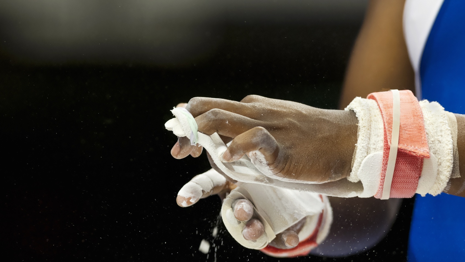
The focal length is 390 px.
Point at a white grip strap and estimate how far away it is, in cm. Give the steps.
Location: (393, 145)
Edge pixels: (386, 198), (398, 91)
Span in pixels = √((398 - 386)² + (198 - 91)²) = 108 px
Real span ≈ 9.1 cm
Distance from the camera = focal length × real span / span in pixels = 390 × 9.1 / 108 = 32.9 cm
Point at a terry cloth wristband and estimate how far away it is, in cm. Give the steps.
Location: (401, 143)
Edge pixels: (400, 91), (401, 197)
Span in pixels = √((401 - 400)² + (197 - 91)²) = 106 px
Real span ≈ 9.0 cm
Distance from the camera = focal length × real span / span in pixels = 390 × 9.0 / 106 = 33.1 cm
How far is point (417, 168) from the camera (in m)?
0.327
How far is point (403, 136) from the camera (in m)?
0.324
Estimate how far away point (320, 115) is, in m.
0.356
